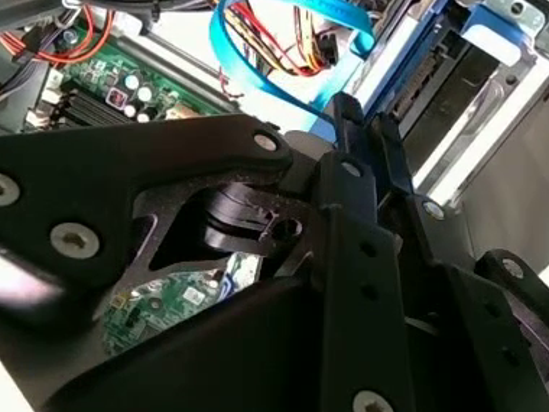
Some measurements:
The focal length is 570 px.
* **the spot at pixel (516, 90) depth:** 6.4 inches.
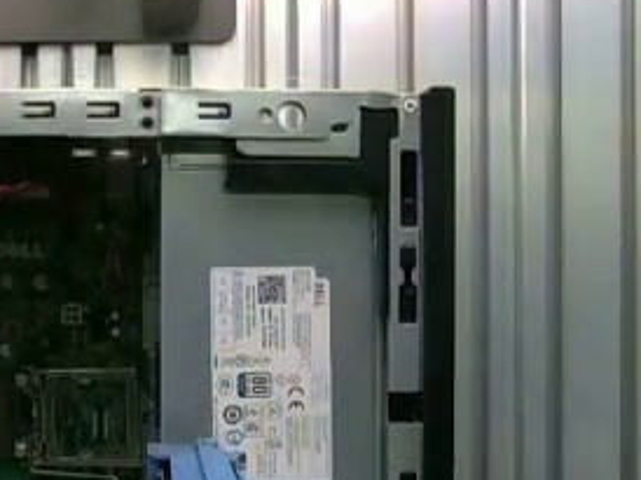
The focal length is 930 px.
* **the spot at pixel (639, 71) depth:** 21.1 inches.
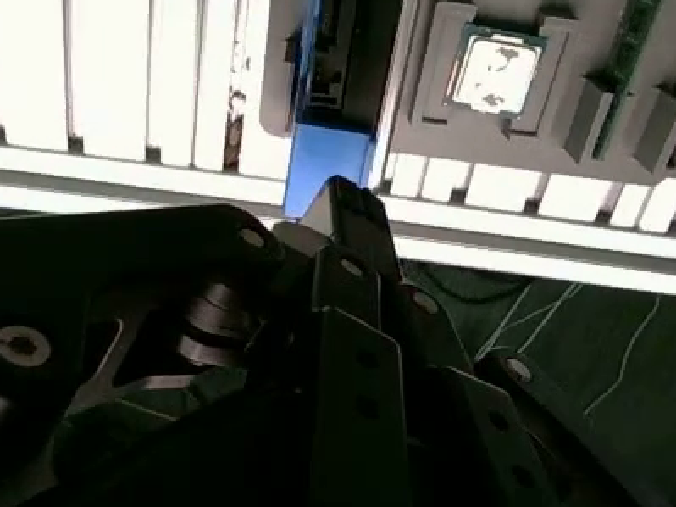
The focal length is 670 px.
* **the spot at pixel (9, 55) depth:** 12.3 inches.
